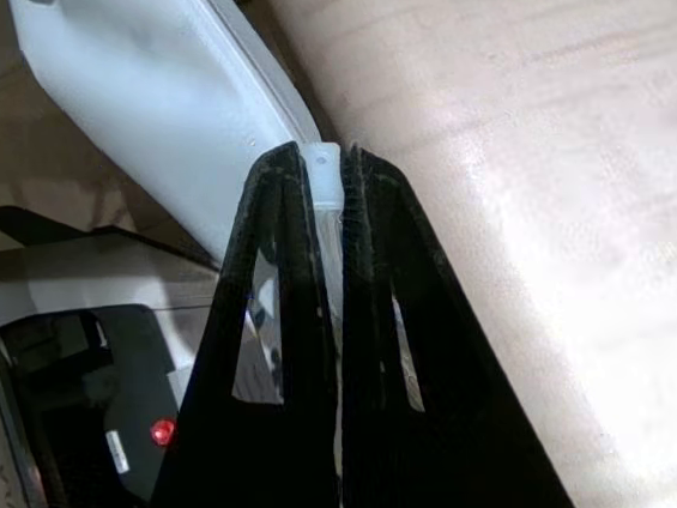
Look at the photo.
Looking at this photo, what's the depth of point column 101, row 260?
79.7 cm.
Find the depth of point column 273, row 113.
13.0 cm or so.
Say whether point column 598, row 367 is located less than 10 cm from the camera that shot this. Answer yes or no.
no
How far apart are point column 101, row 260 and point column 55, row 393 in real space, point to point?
The distance is about 15.3 cm.
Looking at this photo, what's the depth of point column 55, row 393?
It's about 81.2 cm away.
